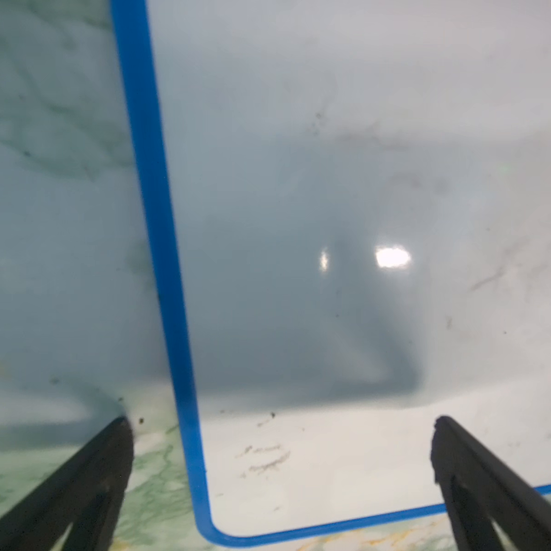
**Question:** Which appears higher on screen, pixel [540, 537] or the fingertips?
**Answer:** the fingertips

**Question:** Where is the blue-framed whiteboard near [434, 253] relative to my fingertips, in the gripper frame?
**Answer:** right by 0.043 m / up by 0.051 m / forward by 0.013 m

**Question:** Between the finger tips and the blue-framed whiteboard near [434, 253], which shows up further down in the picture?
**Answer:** the finger tips

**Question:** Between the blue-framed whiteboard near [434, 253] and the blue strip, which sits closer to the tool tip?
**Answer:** blue strip

